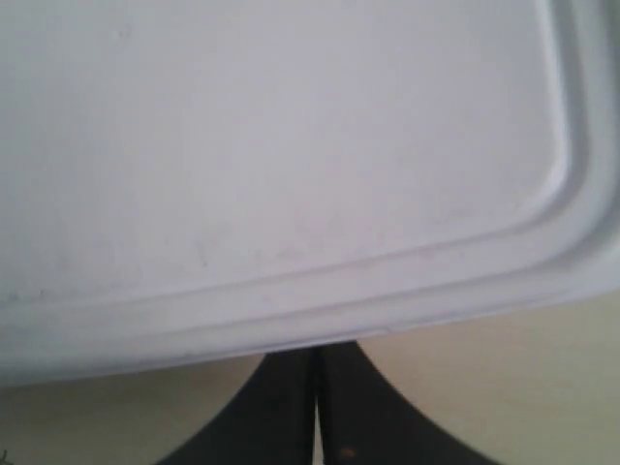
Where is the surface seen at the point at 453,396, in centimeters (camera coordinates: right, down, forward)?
(4.2, 5.3, 13.9)

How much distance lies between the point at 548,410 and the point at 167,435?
4.56 inches

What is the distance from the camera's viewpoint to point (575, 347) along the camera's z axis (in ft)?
0.43

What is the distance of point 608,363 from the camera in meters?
0.13

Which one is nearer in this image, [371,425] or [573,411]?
[371,425]

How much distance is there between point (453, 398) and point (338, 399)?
0.07 m

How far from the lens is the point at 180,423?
6.10 inches

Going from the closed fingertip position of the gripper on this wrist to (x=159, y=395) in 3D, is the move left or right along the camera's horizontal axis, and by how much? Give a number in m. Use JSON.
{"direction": "left", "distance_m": 0.050}

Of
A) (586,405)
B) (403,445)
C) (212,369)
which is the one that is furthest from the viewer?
(212,369)

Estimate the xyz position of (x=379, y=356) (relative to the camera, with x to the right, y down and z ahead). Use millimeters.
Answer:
(21, 43, 144)

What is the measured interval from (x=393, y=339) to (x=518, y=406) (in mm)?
38

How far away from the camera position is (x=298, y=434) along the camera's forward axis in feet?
0.22

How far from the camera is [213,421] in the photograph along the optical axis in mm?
71

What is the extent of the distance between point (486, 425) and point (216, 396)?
3.20 inches

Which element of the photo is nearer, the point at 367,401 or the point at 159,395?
the point at 367,401

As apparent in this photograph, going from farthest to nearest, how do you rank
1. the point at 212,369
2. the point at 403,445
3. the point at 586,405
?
the point at 212,369 > the point at 586,405 > the point at 403,445

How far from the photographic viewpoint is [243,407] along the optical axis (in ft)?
0.25

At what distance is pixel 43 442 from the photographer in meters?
0.17

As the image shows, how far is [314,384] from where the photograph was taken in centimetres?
9.8

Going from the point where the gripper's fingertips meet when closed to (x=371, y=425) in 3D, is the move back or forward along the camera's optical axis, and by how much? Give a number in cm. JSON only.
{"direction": "back", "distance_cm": 5.0}

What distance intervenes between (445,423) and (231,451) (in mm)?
96

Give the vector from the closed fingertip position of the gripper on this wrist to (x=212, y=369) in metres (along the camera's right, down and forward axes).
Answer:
(-0.032, 0.016, 0.033)

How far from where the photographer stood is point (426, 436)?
2.65 inches

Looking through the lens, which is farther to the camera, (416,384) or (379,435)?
(416,384)

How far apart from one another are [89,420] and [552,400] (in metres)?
0.14

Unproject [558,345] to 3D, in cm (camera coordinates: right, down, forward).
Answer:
(6.9, 3.6, 13.3)

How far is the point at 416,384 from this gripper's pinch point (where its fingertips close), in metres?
0.04
